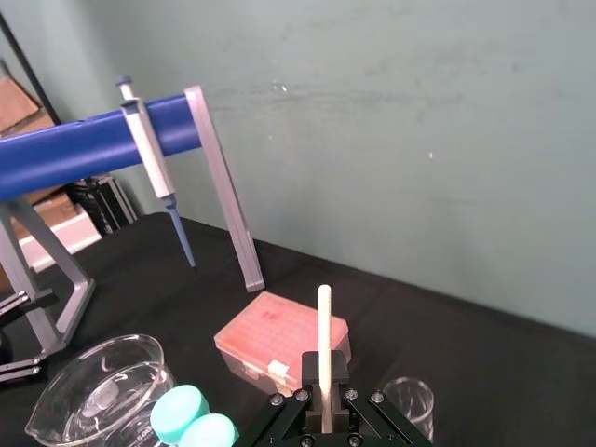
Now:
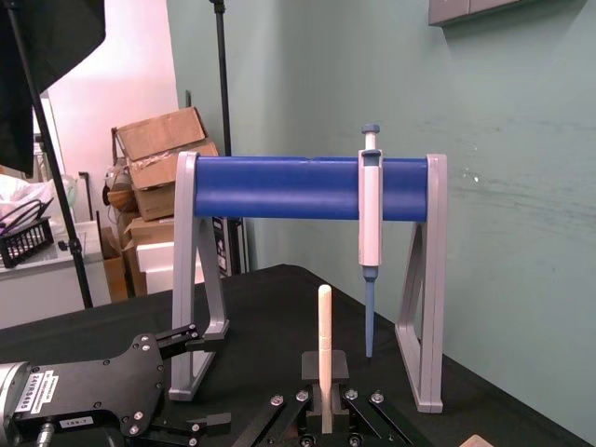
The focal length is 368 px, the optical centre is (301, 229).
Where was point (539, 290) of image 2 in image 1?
[353, 169]
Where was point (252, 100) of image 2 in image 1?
[72, 54]
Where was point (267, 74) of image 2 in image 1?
[74, 21]
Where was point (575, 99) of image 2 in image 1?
out of view
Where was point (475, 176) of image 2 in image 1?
[282, 86]
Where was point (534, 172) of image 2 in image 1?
[320, 72]
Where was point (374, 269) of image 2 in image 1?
[170, 198]
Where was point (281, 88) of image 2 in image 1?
[95, 34]
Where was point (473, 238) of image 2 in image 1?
[299, 141]
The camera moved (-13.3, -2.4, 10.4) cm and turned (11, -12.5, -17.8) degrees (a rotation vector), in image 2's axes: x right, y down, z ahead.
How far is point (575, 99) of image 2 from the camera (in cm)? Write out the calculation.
Match in image 1: out of view, so can't triangulate
Depth ~ 55.1 cm
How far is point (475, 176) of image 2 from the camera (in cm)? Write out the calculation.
Match in image 1: (282, 86)
Lens distortion: small
Without the rotation = (282, 86) rotated by (-11, 12.5, 17.8) degrees = (394, 173)
Disparity in x = 394 - 475 = -81 px
Pixels from centre = 394 - 301 = 93 px
Depth = (focal length * move right - pixels from centre * move ahead) / disparity = (368 * (-13.3) - 93 * 10.4) / (-81) = (-4894.4 - 967.2) / (-81) = -5861.6 / (-81) = 72.4 cm
